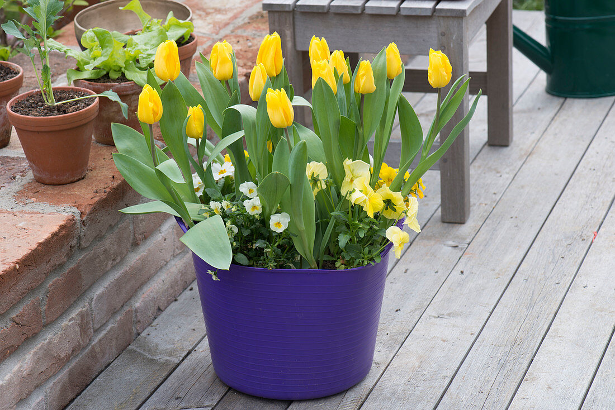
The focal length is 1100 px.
Taking the terracotta pot at 56,141 as the closer one, how much farther is the bench leg at 461,144?
Answer:
About 0.50 m
Could you estimate how far the green tulip leaf at 209,242 is from the camera?
Answer:
About 1.73 m
How far is the point at 347,237 from where the picture was taken?
Answer:
About 1.82 m
Give the depth of the point at 584,241 relative to the camera.
Answer:
About 2.43 m
Is the point at 575,153 more distant from the camera than 6.1 m?
Answer:
No
Tell me the distance from the camera to the point at 116,222.
Answer:
About 2.08 m
Between the green tulip leaf at 209,242 and the bench leg at 461,144, how far is it?
Answer:
About 0.91 m
